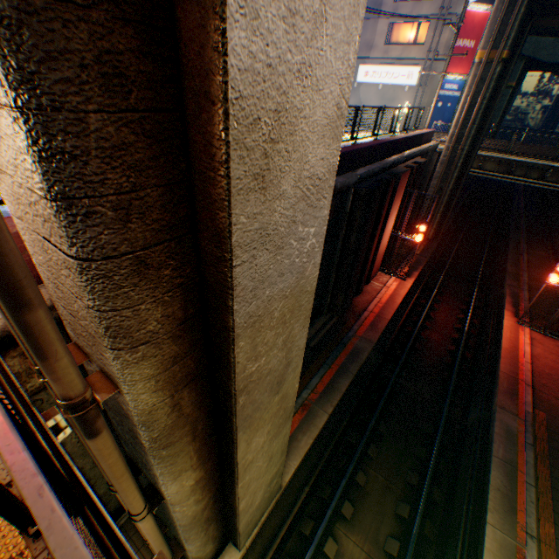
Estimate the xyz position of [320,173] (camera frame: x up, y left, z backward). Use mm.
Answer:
(991, -388, -2611)

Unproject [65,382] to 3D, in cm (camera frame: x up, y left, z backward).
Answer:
(-78, 163, -213)

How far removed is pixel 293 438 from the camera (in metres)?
8.43

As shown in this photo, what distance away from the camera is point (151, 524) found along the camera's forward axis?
13.2ft

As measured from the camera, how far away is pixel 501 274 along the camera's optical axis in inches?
742

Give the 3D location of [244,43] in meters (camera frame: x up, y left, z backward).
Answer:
(1.21, 0.18, -1.44)

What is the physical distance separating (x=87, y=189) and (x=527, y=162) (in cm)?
2424

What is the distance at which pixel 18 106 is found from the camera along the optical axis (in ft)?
4.15

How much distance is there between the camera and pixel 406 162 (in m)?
14.8

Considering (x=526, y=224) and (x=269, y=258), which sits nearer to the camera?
(x=269, y=258)

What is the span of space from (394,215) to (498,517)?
1187 centimetres

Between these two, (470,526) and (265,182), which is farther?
(470,526)

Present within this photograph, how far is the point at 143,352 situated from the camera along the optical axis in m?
2.26

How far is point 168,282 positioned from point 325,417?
8525 millimetres

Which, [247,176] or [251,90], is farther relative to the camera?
[247,176]

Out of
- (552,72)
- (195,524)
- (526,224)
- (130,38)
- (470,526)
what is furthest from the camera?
(552,72)

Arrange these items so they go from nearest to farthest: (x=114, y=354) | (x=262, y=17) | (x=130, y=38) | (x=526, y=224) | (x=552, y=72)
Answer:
1. (x=130, y=38)
2. (x=262, y=17)
3. (x=114, y=354)
4. (x=526, y=224)
5. (x=552, y=72)

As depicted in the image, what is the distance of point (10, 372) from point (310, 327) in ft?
34.4

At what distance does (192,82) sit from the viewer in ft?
5.22

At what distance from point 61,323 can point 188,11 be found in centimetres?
404

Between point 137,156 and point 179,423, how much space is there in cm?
268

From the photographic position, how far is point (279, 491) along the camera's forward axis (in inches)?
287

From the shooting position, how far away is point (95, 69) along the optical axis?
4.29 feet
